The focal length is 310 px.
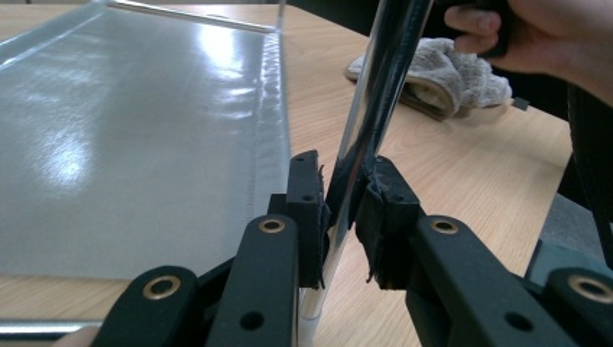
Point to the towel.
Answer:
[450, 75]

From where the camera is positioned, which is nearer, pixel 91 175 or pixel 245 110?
pixel 91 175

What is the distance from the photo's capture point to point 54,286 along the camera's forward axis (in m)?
0.141

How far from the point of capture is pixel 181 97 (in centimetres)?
29.3

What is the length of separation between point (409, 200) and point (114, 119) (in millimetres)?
250

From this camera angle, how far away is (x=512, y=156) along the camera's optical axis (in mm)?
328

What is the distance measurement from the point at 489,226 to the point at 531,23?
6.50 inches

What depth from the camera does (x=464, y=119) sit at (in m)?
0.379

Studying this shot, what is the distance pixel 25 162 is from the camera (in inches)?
7.68

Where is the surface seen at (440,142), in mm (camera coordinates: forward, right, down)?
(321, 137, -32)

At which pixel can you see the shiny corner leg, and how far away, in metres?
[369, 109], 0.079 metres

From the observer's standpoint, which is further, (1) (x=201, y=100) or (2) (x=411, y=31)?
(1) (x=201, y=100)

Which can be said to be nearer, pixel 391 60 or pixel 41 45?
pixel 391 60

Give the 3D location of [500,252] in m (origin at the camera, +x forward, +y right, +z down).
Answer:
(0.214, 0.134, 0.054)

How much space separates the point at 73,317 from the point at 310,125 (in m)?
0.223

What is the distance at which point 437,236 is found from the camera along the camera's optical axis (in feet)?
0.228

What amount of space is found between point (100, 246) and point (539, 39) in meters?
0.343

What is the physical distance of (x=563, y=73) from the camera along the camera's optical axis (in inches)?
10.10

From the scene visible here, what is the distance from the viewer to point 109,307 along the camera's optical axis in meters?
0.139
